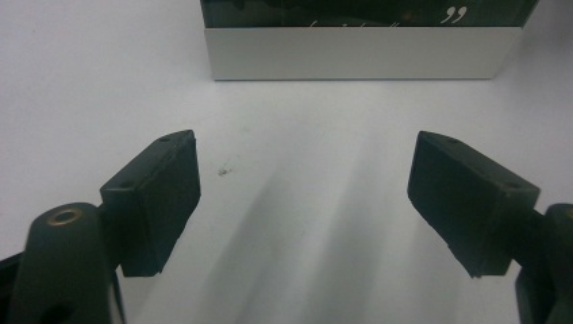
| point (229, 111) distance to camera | 15.6 centimetres |
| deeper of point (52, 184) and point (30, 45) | Point (30, 45) |
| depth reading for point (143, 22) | 19.3 centimetres |
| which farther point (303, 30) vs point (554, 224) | Point (303, 30) |
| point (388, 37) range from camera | 14.9 centimetres |
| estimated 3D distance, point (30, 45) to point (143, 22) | 6.8 centimetres |
